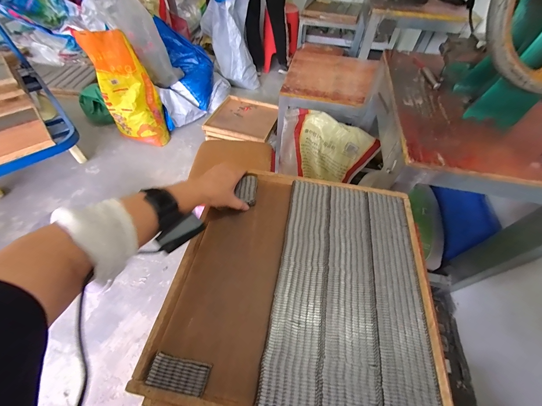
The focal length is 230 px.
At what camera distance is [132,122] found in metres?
1.470

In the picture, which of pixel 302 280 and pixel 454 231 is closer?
pixel 302 280

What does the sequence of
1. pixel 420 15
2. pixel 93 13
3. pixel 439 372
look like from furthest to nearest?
pixel 93 13 → pixel 420 15 → pixel 439 372

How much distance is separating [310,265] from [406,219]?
220 millimetres

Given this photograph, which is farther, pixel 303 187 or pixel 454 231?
pixel 454 231

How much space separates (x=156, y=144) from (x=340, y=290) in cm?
159.7

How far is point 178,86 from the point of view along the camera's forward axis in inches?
65.63

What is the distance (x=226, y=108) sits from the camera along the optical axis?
1.537m

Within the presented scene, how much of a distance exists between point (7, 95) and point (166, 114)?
771 mm

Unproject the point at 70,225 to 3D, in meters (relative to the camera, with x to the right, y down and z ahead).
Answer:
(-0.220, 0.025, 0.251)

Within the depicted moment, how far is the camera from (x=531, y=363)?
26.36 inches

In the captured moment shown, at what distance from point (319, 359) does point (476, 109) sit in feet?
2.172

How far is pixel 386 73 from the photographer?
0.751 metres

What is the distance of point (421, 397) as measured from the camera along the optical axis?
11.55 inches

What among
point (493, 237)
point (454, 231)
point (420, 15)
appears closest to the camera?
point (493, 237)

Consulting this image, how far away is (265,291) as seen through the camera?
392mm

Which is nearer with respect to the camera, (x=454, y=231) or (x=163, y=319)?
(x=163, y=319)

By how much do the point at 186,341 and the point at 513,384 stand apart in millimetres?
1010

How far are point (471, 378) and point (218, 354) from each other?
3.457ft

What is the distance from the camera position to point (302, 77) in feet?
3.833

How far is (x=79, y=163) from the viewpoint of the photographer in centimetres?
147.3

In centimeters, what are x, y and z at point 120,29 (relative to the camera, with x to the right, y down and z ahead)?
(-78.6, -90.4, 119.6)

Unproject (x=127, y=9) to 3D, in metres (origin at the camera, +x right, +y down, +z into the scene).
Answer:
(-0.774, -1.040, 1.235)
